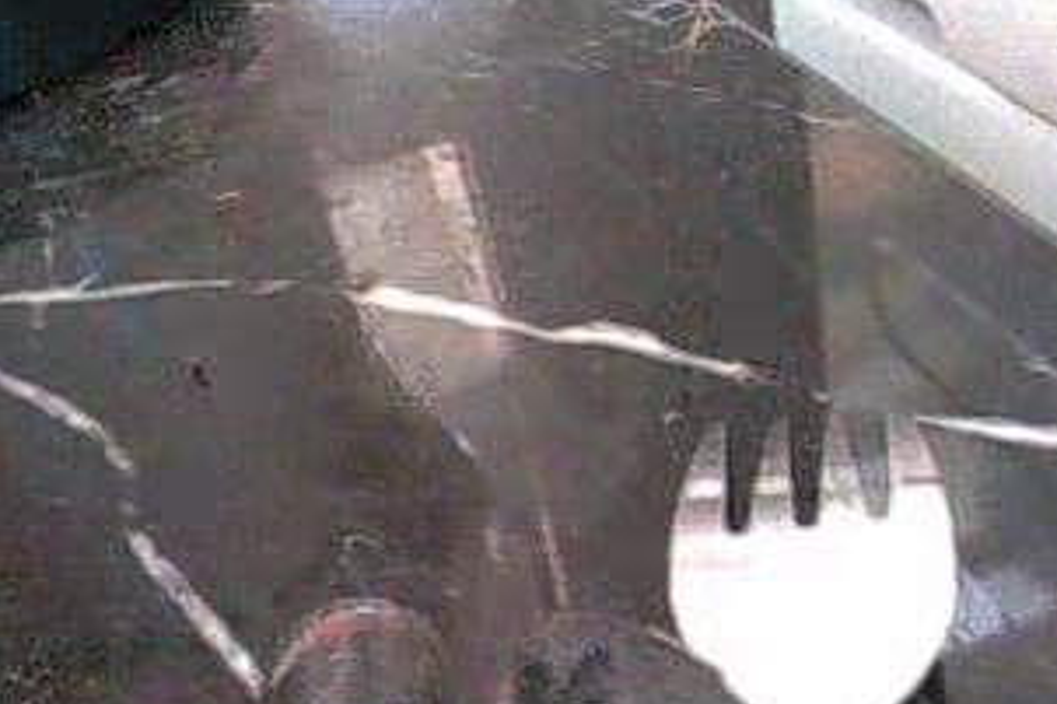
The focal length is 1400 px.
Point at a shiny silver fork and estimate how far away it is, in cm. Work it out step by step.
Location: (813, 562)
Edges: (677, 616), (950, 616)
Apparent span = 950 - 677 = 273 px
Real span: about 2.6 cm
Distance from the camera = focal length * real span / apparent span = 1400 * 2.6 / 273 = 13.3 cm
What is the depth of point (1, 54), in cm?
32.6
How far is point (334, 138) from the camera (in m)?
0.260
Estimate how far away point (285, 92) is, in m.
0.285
